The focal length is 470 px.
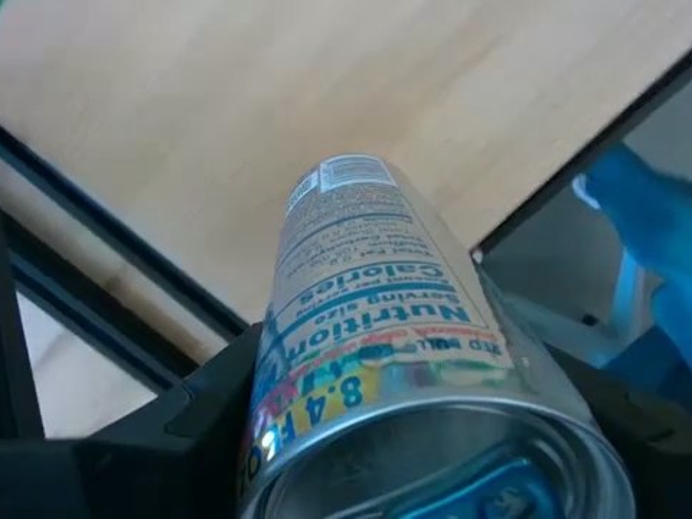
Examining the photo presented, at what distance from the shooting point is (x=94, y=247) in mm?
248

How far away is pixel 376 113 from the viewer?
0.595 ft

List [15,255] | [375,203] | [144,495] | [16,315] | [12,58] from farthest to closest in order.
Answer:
[15,255], [12,58], [16,315], [375,203], [144,495]

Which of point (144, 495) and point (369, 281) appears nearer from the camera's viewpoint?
point (144, 495)

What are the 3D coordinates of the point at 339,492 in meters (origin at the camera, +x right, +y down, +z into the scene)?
(-0.001, 0.033, 0.066)

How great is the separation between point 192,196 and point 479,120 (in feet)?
0.392

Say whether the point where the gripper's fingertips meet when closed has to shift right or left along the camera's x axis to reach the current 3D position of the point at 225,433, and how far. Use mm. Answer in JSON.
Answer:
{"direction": "left", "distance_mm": 27}

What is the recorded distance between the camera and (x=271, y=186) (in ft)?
0.630

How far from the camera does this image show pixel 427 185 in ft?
0.631

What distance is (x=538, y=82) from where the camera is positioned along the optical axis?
6.97 inches

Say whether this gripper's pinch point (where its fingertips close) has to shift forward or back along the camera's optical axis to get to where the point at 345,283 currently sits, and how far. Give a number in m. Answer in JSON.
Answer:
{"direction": "back", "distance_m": 0.031}

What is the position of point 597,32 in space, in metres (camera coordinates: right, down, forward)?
(0.092, -0.083, 0.170)

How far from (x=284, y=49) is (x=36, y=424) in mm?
145

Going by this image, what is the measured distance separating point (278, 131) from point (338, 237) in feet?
0.339

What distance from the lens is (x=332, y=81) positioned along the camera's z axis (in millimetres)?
177

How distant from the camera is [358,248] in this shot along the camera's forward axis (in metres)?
0.088

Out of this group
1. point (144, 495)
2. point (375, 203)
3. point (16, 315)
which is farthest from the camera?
point (16, 315)

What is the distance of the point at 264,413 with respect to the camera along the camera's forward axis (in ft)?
0.214

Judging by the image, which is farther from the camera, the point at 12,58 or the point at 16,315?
the point at 12,58

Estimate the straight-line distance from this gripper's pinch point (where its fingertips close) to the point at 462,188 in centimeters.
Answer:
10.4

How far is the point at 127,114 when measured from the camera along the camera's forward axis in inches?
7.14

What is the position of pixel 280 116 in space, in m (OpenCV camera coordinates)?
(-0.026, -0.056, 0.182)

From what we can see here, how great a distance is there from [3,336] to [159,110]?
3.80 inches

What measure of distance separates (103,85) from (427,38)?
0.123 m

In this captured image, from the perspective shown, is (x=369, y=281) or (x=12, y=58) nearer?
(x=369, y=281)

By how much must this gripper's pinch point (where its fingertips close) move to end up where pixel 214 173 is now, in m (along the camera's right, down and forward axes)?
(-0.064, -0.055, 0.081)

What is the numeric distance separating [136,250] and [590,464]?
0.218 meters
